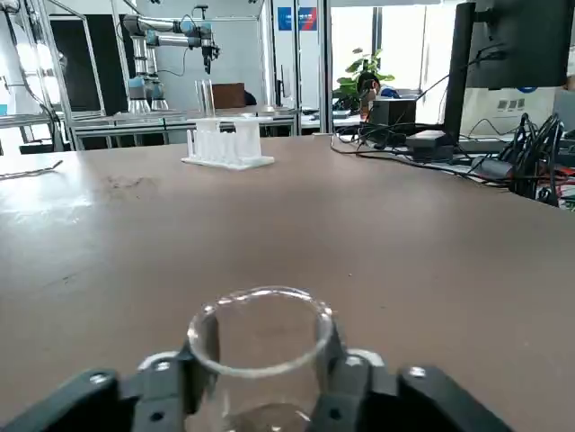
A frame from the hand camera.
How much extra depth does the point at [321, 263] have over the point at [319, 401]? Answer in a sentence.
Along the viewing axis, the point at [321, 263] lies beyond the point at [319, 401] by 194 mm.
How far does the point at [430, 151] lie from the point of view of this shot? Answer in a sentence.
The camera sees the point at [430, 151] at a depth of 738 mm.
Next, the distance between the point at [225, 355] and the point at [319, 401]. Answer in a sentence.
The direct distance between the point at [225, 355] and the point at [319, 401] works out to 70 mm.
Estimate the distance from the camera to the point at [480, 418]. Answer in a sentence.
The point at [480, 418] has a depth from the camera of 86 mm.
What's the 3D distance the point at [524, 299] to the point at [480, 418]? Answer in a sentence.
The point at [524, 299] and the point at [480, 418] sit about 174 mm from each other.
What's the length of the vector from the point at [491, 77] to the point at [321, 263]? Answer in a sentence.
The straight-line distance between the point at [491, 77] and the point at [321, 263] is 788 mm.
The point at [491, 77] is how far from the camera? Tell me briefly.
The point at [491, 77] sits 816 mm from the camera.
